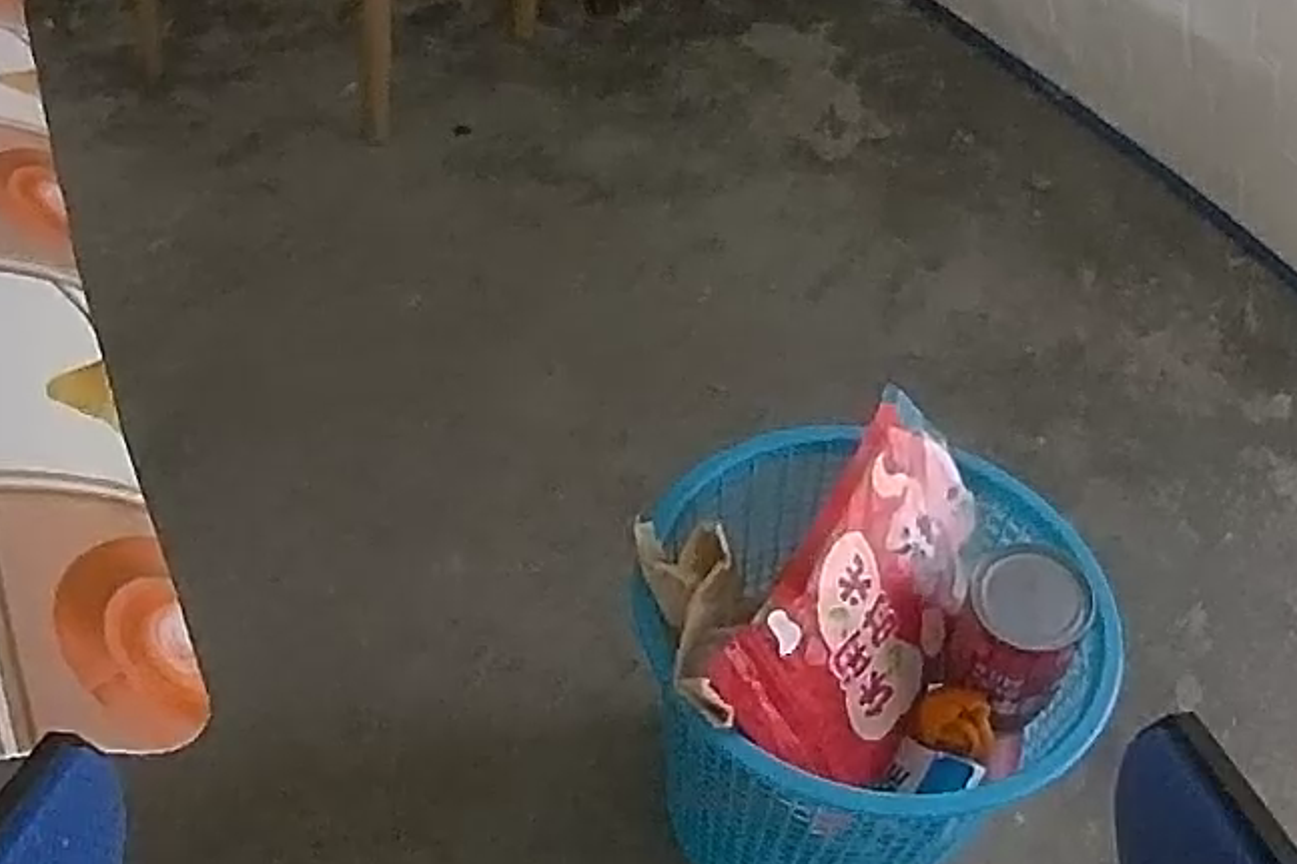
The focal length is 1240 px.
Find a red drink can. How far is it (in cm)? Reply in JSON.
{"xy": [1019, 630], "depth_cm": 56.9}
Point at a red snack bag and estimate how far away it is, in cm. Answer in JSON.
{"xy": [818, 684], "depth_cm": 55.7}
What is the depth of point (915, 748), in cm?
60.5
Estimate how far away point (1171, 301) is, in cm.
121.9
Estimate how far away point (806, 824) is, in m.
0.562
